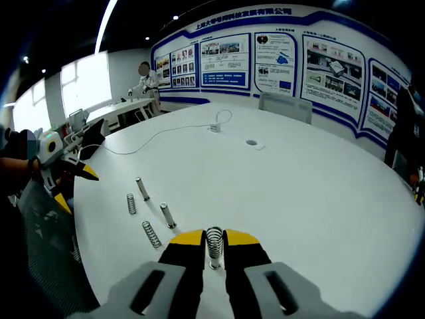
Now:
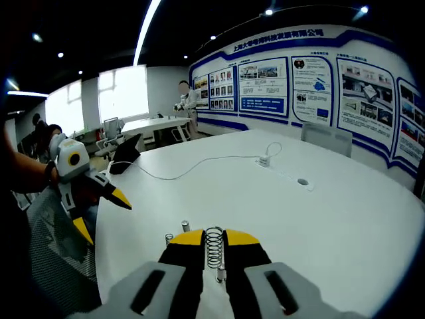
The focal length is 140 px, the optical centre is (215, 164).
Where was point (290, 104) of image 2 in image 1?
[252, 77]
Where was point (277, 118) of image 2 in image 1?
[239, 91]
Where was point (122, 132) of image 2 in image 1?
[87, 122]
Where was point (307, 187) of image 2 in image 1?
[255, 146]
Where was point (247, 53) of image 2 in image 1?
[210, 30]
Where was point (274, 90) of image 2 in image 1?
[236, 65]
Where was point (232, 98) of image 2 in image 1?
[194, 74]
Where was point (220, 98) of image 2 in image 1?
[181, 76]
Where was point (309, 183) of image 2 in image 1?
[258, 143]
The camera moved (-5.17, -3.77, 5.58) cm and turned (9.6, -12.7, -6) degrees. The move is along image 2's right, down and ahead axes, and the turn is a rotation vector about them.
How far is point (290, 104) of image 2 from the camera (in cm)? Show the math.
In image 1: (252, 77)
Lens distortion: too large to triangulate
Depth by eye ≈ 187.1 cm
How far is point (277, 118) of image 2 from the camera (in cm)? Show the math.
In image 1: (239, 91)
Lens distortion: too large to triangulate
Depth by eye ≈ 217.5 cm
